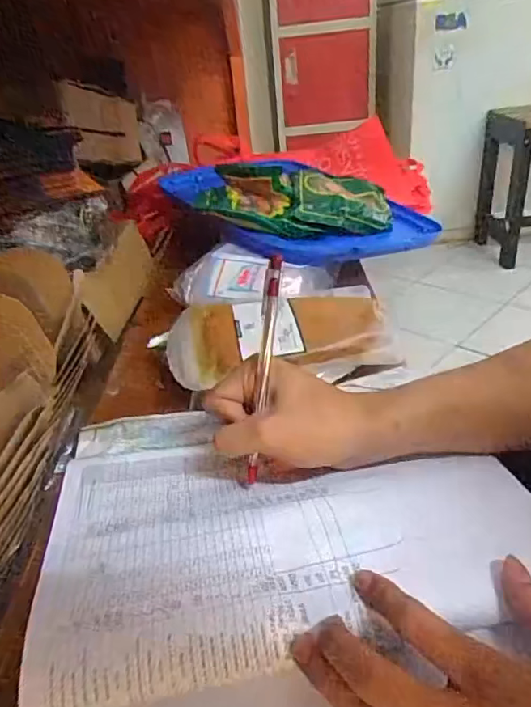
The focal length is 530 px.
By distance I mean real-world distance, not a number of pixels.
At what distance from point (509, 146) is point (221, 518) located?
5.904 feet

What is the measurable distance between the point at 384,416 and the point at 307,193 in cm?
47.4

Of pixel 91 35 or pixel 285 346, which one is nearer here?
pixel 285 346

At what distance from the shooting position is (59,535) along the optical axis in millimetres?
327

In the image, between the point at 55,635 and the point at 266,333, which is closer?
the point at 55,635

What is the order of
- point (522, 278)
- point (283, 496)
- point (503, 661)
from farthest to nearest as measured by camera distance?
point (522, 278)
point (283, 496)
point (503, 661)

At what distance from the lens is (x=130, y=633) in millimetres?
264

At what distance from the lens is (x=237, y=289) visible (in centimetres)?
61.3

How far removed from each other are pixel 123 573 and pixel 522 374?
0.904 ft

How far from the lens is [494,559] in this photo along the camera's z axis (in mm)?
287

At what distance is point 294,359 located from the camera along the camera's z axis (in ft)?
1.56

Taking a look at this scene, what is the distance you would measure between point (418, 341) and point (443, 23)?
3.470 feet

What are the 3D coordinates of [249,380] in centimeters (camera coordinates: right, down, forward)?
(-1.0, 1.8, 34.9)

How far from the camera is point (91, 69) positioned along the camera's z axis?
50.56 inches

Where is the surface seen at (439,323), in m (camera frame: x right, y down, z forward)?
(0.590, -0.103, 1.796)

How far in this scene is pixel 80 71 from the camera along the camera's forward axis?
4.231 feet

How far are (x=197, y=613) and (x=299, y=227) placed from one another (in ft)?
1.73

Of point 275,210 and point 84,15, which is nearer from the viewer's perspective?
point 275,210

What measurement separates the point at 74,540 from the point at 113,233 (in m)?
0.44

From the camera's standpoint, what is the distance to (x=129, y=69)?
129.8 centimetres

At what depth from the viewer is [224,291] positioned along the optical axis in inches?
24.21

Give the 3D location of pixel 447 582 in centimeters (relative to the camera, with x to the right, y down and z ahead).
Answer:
(9.7, 12.2, 28.3)

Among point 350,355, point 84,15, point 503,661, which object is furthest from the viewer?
point 84,15
